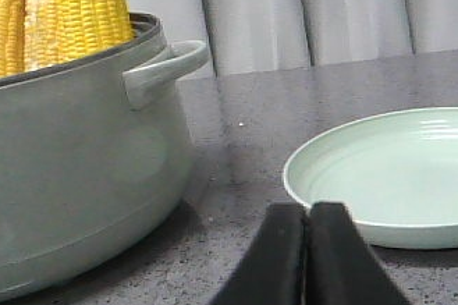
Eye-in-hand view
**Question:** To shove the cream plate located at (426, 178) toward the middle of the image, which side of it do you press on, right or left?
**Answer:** right

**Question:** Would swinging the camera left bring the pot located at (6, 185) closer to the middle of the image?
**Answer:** yes

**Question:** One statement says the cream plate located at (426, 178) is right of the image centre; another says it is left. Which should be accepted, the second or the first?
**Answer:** the first

